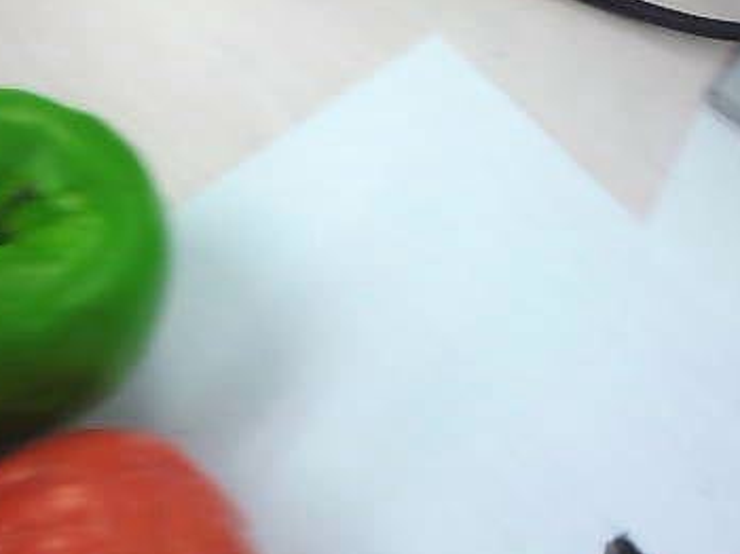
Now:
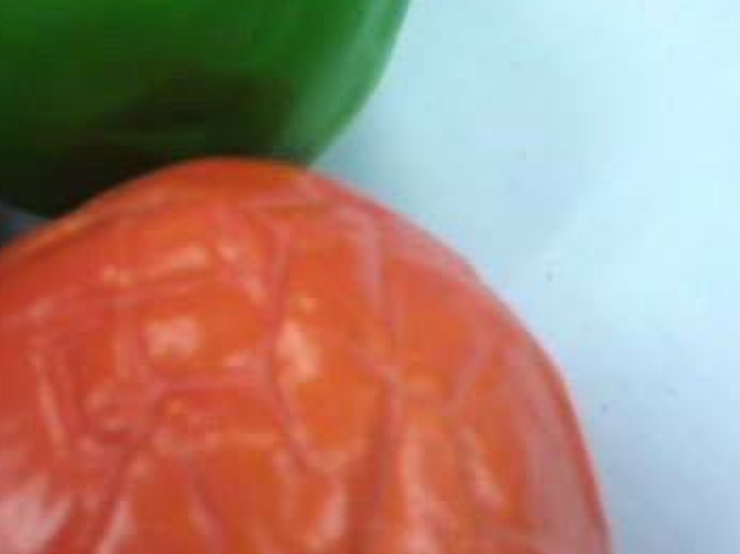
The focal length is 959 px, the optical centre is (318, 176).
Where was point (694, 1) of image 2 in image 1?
[355, 257]
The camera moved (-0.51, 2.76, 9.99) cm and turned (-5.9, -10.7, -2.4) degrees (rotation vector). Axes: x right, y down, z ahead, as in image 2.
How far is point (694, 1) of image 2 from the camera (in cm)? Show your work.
Match in image 1: (355, 257)
Lens distortion: small
With the camera's turn undone = (355, 257) rotated by (5.9, 10.7, 2.4) degrees = (536, 164)
Parallax in y = 164 - 1 = 163 px
Pixels from centre = 164 - 176 = -12 px
Depth = (focal length × move down - pixels from centre × move ahead) / parallax = (959 × 2.76 - (-12) × 9.99) / 163 = (2646.84 - (-119.88)) / 163 = 2766.72 / 163 = 17.0 cm
